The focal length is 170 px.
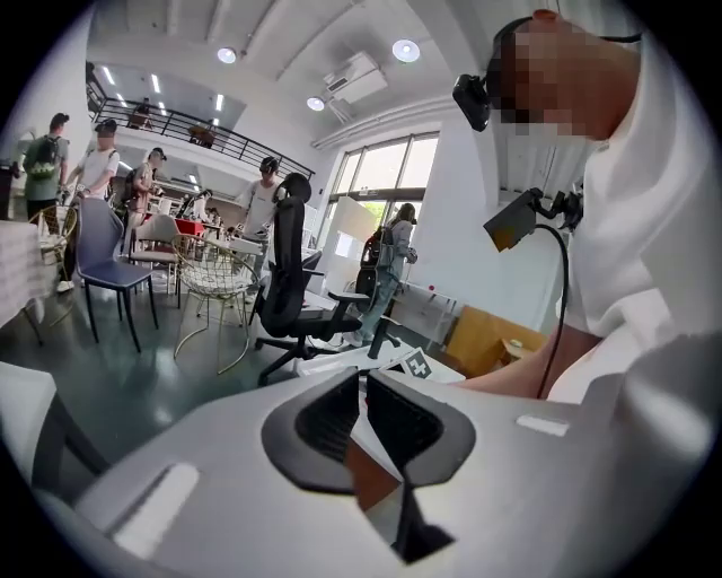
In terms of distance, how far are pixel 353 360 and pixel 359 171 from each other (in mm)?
5550

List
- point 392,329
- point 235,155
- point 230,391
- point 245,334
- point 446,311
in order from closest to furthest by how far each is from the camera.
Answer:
1. point 230,391
2. point 245,334
3. point 446,311
4. point 392,329
5. point 235,155

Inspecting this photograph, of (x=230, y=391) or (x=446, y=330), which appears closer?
(x=230, y=391)

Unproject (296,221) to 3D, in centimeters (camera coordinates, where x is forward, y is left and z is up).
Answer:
(65.6, 26.8, 27.2)

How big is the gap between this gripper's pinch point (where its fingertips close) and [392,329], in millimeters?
2773

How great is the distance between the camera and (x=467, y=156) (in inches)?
96.78

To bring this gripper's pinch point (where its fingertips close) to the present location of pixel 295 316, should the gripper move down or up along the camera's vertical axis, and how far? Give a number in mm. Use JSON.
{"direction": "down", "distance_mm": 84}

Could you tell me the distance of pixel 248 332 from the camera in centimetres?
129.5

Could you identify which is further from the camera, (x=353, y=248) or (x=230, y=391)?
(x=353, y=248)

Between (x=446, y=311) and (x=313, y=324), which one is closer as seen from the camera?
(x=313, y=324)

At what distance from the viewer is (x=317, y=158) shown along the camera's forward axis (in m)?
5.236

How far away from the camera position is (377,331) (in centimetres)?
65.5

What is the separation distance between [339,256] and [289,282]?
252.1 cm

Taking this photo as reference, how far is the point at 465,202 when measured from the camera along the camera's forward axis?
253.2 centimetres

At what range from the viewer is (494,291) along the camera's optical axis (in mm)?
2215

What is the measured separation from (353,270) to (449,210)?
223.0cm

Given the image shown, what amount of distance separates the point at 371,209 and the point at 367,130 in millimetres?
2486

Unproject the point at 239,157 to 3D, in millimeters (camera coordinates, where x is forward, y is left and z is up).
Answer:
(3544, 3461, 3718)

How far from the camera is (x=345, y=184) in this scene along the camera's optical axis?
4979mm

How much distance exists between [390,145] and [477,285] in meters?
4.350

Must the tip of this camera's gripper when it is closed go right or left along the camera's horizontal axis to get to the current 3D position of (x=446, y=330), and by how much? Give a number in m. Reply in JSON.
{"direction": "right", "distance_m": 1.405}

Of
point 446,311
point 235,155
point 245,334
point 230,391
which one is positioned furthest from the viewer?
point 235,155

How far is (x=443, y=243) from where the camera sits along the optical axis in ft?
9.056

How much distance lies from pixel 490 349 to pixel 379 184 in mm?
4378

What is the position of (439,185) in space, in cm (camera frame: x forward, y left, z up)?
(283.6, -151.5, 196.6)

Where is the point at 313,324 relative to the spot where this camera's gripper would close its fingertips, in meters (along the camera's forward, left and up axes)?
(0.742, 0.255, -0.140)

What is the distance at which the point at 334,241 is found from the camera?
118.25 inches
